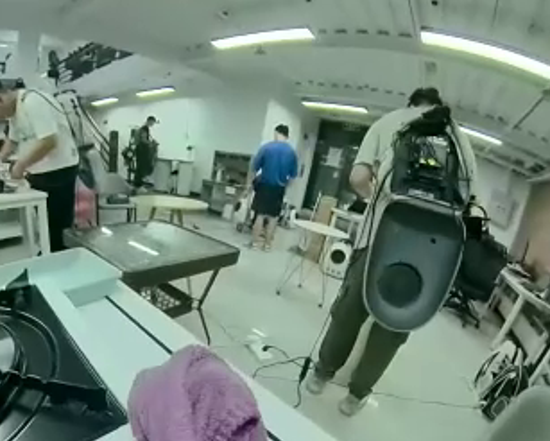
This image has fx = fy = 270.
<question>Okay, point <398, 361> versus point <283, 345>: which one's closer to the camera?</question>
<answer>Point <283, 345> is in front.</answer>
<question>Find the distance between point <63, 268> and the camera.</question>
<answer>Around 42 cm.</answer>
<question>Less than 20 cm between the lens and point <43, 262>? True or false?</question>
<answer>False.</answer>
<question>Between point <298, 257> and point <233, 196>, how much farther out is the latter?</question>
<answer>That's about 146 cm.</answer>
